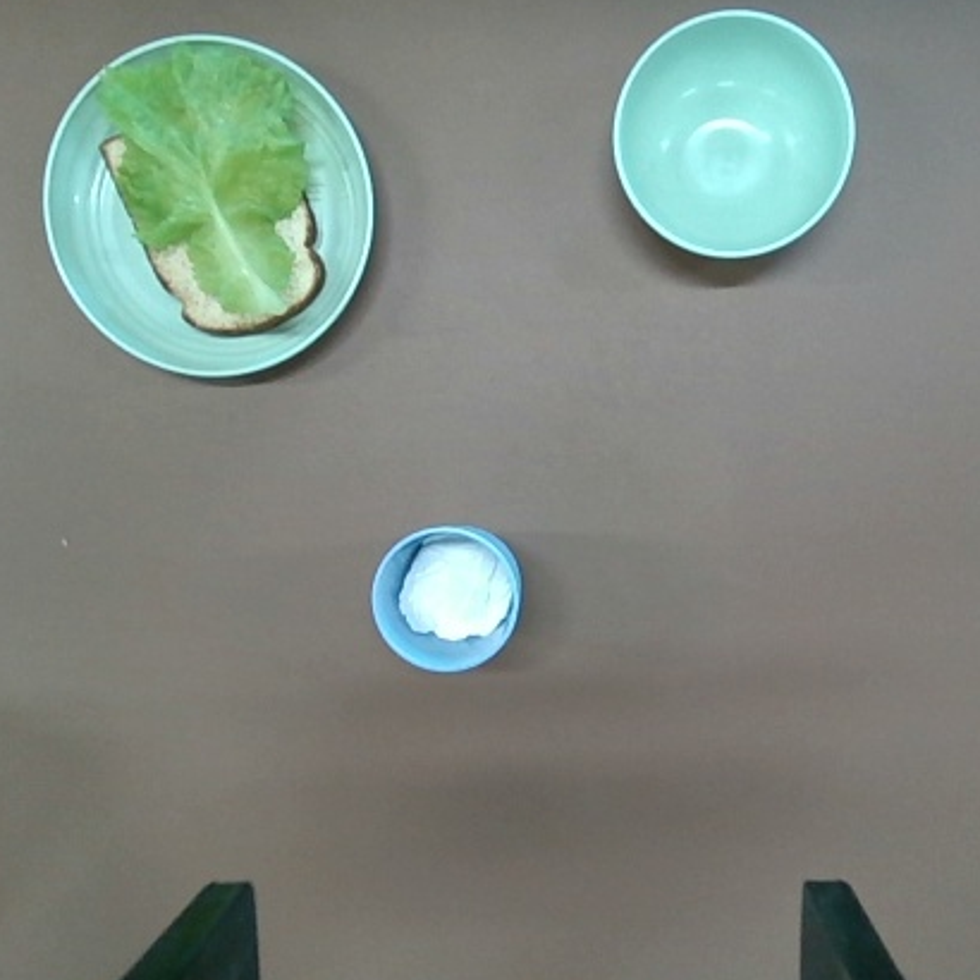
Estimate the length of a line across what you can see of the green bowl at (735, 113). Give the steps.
Real size ≈ 13.5 cm
Edges: (615, 133), (854, 133)
Apparent size = 854 − 615 = 239 px
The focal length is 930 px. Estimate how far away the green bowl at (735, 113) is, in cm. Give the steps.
Distance from the camera = focal length × real size / apparent size = 930 × 13.5 / 239 = 52.5 cm
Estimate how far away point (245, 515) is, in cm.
60.0
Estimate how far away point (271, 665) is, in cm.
61.0
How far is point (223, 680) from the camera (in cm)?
61.1
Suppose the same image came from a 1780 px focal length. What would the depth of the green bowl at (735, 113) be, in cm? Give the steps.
Distance from the camera = focal length × real size / apparent size = 1780 × 13.5 / 239 = 100.5 cm
